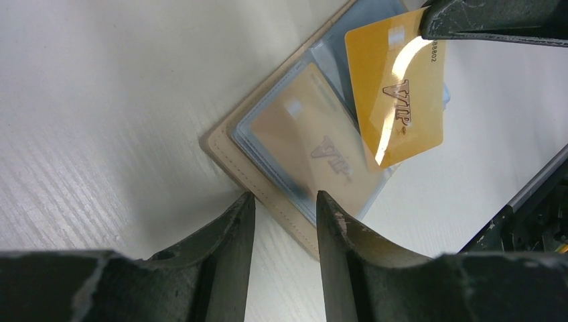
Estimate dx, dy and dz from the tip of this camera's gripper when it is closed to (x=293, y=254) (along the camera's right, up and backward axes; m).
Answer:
(0.004, -0.034, -0.015)

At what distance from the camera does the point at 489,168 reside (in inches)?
10.03

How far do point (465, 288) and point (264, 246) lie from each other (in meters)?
0.13

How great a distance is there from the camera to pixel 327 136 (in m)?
0.16

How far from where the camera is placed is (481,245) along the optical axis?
0.26m

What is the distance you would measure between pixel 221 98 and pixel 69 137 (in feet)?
0.21

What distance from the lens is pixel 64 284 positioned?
0.03 m

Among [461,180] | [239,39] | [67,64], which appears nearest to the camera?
[67,64]

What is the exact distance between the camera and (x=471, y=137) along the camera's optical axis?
0.24 metres

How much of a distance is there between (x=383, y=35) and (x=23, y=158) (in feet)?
0.54

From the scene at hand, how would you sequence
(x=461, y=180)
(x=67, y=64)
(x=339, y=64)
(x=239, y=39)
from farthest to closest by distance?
(x=461, y=180) > (x=339, y=64) > (x=239, y=39) > (x=67, y=64)

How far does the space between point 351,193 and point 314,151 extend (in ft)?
0.12

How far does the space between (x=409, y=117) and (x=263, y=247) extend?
11.2 cm

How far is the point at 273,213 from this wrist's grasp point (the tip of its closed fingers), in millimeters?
10

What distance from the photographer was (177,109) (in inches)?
5.24

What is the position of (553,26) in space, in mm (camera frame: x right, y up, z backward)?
(127, 65, -138)

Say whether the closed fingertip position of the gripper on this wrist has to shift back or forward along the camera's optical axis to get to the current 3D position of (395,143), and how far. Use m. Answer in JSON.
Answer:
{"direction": "forward", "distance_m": 0.025}

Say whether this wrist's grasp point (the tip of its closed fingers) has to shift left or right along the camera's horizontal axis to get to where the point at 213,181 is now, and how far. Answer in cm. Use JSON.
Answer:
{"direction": "left", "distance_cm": 3.5}

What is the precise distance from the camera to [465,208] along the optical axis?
24.2 centimetres

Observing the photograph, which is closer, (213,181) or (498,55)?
(213,181)

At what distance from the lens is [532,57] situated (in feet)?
0.91

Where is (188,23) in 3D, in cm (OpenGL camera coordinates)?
(-4.6, 6.4, -13.3)

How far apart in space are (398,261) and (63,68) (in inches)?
5.36

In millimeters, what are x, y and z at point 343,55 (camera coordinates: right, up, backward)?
(32, 62, -167)

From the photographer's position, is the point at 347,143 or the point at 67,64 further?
the point at 347,143

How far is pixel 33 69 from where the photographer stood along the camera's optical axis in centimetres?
10.8

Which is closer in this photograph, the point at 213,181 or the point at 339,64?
the point at 213,181
